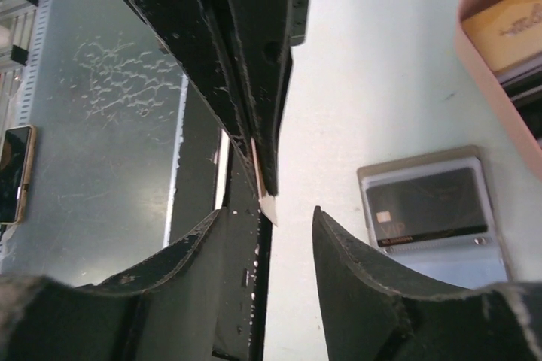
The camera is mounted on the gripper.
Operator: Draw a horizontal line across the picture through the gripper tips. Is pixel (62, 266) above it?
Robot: No.
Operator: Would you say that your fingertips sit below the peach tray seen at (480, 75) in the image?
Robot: Yes.
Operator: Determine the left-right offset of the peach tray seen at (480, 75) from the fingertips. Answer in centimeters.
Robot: 17.1 centimeters right.
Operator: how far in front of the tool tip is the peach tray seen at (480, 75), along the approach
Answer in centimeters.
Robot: About 14.9 centimeters.
